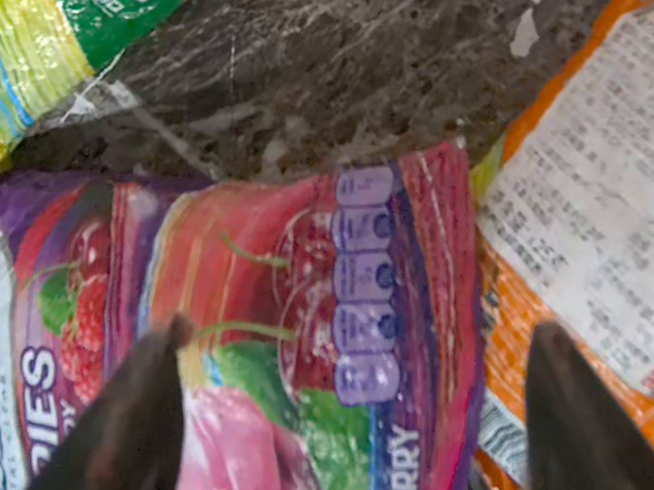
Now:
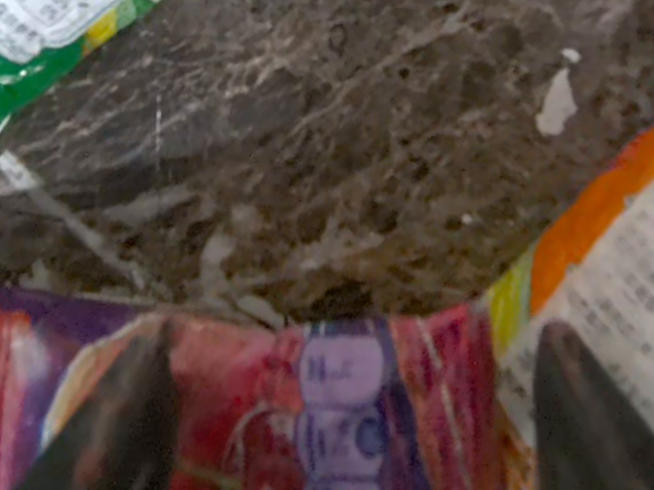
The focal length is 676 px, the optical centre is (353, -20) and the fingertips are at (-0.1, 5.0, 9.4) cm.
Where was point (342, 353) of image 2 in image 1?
[365, 175]
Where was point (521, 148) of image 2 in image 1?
[499, 67]
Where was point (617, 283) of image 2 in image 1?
[557, 136]
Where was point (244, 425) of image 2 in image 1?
[294, 222]
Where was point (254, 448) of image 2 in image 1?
[300, 237]
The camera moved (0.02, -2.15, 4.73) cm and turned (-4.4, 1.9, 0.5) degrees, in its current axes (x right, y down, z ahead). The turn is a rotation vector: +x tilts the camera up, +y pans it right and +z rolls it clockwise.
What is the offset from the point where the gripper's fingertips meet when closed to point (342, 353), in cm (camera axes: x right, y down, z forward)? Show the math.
Match in image 1: (365, 175)
Lens distortion: small
With the camera's turn undone = (365, 175) rotated by (4.4, -1.9, -0.5) degrees = (344, 120)
Parallax in y = 120 − 353 = -233 px
Pixels from centre = 120 − (-20) = 140 px
Depth = (focal length × move down − pixels from centre × move ahead) / parallax = (676 × (-2.15) − 140 × 4.73) / (-233) = (-1453.4 − 662.2) / (-233) = -2115.6 / (-233) = 9.1 cm
Right of the camera ≈ -0.2 cm
Down from the camera ≈ 4.7 cm
From the fingertips = (right, down, depth) − fingertips = (-0.2, 4.7, 9.1) − (-0.1, 5.0, 9.4) = (-0.1, -0.3, -0.3) cm
Between the fingers? yes
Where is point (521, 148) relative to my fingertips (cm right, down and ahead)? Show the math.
Match in image 1: (499, 67)
Lens distortion: small
With the camera's turn undone = (499, 67) rotated by (4.4, -1.9, -0.5) degrees = (475, 13)
Parallax in y = 13 − 148 = -135 px
Pixels from centre = 13 − (-20) = 33 px
Depth = (focal length × move down − pixels from centre × move ahead) / parallax = (676 × (-2.15) − 33 × 4.73) / (-135) = (-1453.4 − 156.09) / (-135) = -1609.49 / (-135) = 11.9 cm
Right of the camera ≈ 3.0 cm
Down from the camera ≈ 2.8 cm
From the fingertips = (right, down, depth) − fingertips = (3.0, 2.8, 11.9) − (-0.1, 5.0, 9.4) = (3.1, -2.2, 2.5) cm
Between the fingers? no
